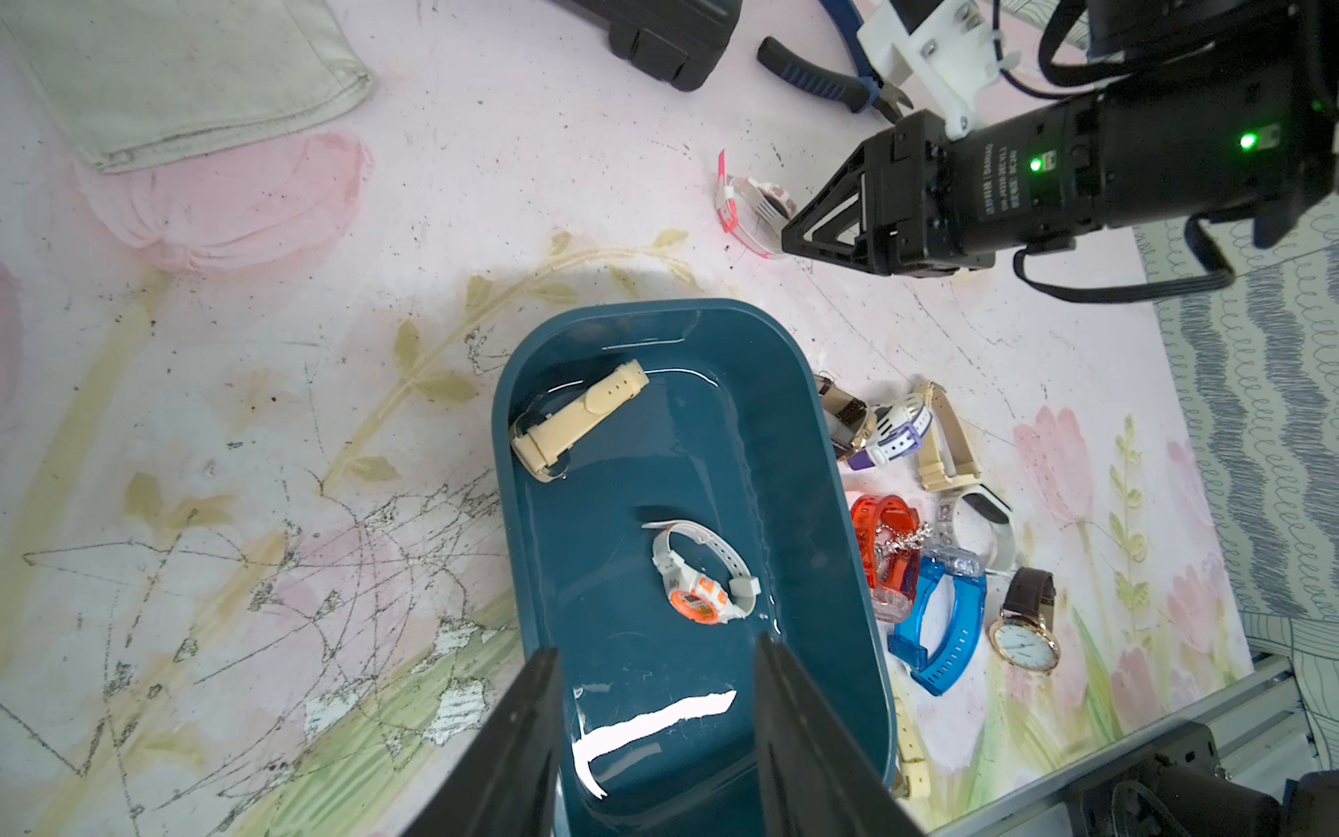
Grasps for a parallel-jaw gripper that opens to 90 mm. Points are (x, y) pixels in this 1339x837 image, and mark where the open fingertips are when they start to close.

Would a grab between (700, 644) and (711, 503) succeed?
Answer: Yes

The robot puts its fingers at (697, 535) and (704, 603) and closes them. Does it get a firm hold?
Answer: No

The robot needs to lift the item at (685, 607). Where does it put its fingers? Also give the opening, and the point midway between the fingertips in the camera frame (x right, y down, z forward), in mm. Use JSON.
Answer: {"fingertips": [[698, 502], [703, 639]], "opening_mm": 69, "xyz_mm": [23, 84, 262]}

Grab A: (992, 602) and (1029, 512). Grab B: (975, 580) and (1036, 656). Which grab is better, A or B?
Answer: B

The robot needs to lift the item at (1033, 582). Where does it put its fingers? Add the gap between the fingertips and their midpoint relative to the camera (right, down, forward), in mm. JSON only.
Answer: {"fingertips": [[1001, 666], [1029, 558]], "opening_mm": 85, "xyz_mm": [269, 143, 353]}

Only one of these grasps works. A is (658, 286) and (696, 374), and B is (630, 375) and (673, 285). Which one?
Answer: A

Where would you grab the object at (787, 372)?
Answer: [[614, 294], [660, 419]]

